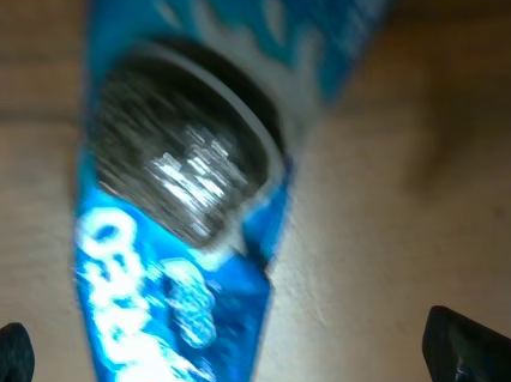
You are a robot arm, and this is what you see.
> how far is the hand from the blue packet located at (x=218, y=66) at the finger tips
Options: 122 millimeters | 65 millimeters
65 millimeters
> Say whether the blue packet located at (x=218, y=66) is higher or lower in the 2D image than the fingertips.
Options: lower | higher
higher
